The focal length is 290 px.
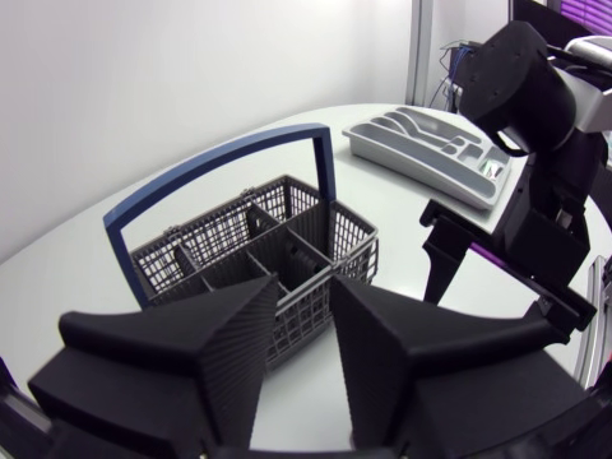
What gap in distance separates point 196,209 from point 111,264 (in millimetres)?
189

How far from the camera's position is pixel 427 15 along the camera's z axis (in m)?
0.710

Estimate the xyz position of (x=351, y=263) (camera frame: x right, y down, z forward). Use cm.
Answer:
(4.2, 3.2, 26.5)

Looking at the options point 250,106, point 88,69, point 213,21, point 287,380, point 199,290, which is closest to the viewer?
point 199,290

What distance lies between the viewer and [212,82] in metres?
0.626

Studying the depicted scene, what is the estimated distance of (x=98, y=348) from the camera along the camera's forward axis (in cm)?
3.8

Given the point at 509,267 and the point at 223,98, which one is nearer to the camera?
the point at 509,267

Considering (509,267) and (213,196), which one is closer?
(509,267)

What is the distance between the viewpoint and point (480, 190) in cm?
51.4

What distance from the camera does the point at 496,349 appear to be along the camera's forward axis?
0.038m

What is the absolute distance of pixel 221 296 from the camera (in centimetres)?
7.7

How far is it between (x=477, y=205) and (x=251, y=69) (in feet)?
2.117

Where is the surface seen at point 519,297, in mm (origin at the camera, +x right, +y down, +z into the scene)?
(310, 106, 329)

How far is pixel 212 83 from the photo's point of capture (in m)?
0.629

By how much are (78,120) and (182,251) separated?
1.478 ft

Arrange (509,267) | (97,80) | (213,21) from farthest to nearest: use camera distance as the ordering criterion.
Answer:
1. (213,21)
2. (97,80)
3. (509,267)

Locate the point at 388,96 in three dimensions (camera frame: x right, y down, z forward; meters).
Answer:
(0.386, -0.614, 1.202)

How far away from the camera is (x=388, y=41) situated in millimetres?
1013

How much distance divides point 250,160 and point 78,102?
420 mm

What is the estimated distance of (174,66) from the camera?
535 millimetres

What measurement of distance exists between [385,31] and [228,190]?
990 mm

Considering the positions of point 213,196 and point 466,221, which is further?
point 213,196

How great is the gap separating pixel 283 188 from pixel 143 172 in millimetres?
449
